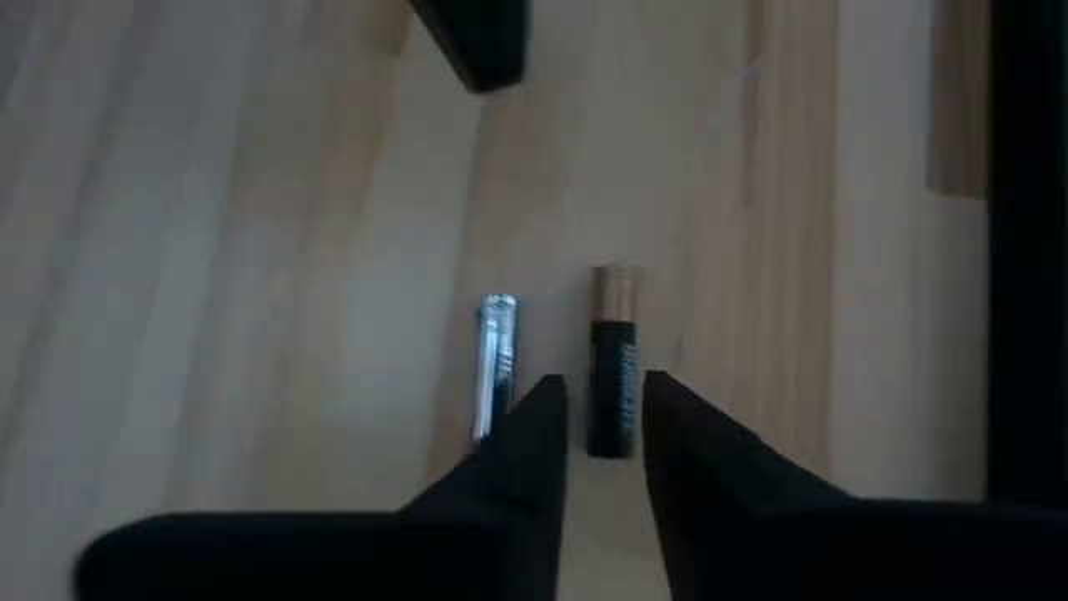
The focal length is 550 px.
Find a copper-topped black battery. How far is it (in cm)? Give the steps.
Location: (613, 333)
Opposite edges: (610, 458), (617, 266)
Size in pixels = sqrt((617 - 610)^2 + (458 - 266)^2) = 192 px
Real size ≈ 4.3 cm
Distance = focal length * real size / size in pixels = 550 * 4.3 / 192 = 12.3 cm
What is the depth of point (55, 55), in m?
0.133
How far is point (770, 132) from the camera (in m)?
0.137
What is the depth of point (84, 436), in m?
0.118
